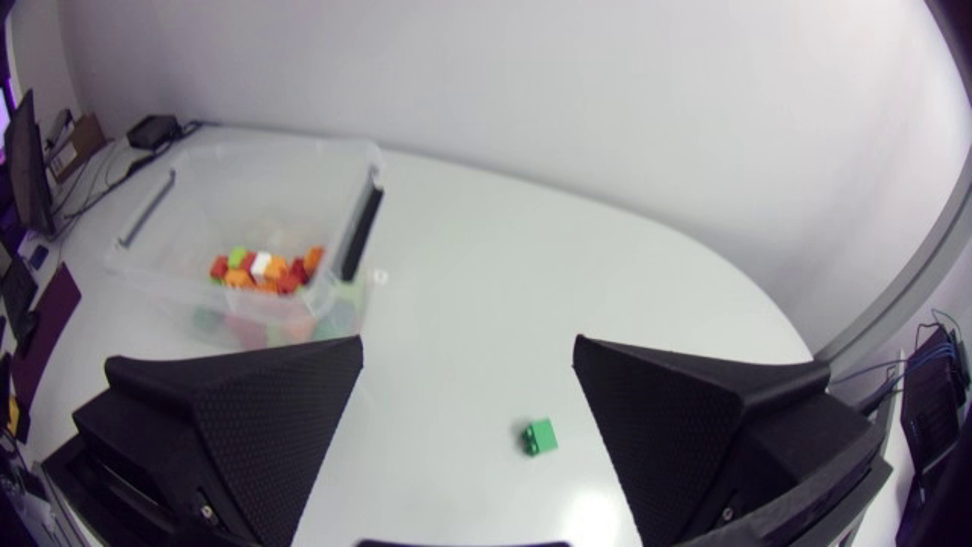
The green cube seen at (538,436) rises 0.033 m from the work surface.
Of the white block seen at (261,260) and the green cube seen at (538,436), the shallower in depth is the green cube.
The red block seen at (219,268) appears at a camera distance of 0.370 m.
